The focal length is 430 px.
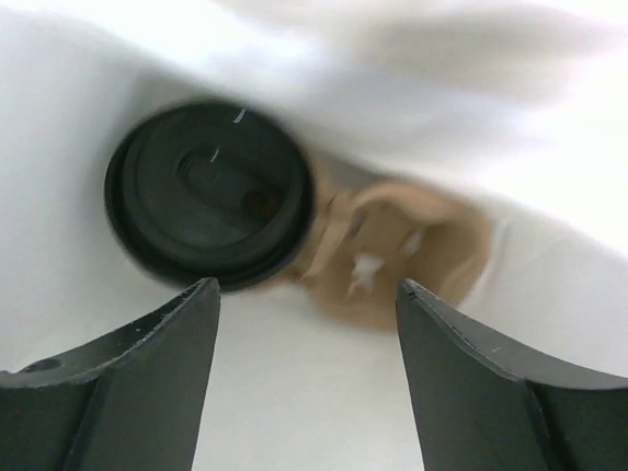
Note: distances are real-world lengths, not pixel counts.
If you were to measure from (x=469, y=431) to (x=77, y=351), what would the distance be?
79 mm

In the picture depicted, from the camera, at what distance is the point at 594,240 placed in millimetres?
325

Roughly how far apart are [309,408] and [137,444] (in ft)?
1.010

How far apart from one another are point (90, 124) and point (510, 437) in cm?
29.6

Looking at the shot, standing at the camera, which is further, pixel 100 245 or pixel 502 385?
pixel 100 245

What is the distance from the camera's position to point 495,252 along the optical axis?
32.4cm

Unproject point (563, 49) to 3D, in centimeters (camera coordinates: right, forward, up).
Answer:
(16.2, 27.6, 12.0)

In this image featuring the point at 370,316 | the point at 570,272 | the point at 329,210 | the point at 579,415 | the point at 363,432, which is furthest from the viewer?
the point at 363,432

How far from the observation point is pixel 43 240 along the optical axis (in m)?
0.303

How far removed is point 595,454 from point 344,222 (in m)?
0.210

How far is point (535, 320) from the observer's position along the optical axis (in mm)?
347

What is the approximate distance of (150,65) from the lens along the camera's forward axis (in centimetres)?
26.6

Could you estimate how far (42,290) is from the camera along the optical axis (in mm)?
316

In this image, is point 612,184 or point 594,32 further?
point 612,184

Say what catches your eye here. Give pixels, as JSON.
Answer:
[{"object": "takeout coffee", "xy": [209, 196]}]

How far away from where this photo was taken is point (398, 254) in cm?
31.6

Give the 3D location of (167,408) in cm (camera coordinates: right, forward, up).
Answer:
(-3.3, 9.5, -3.9)

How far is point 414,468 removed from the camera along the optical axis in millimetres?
393
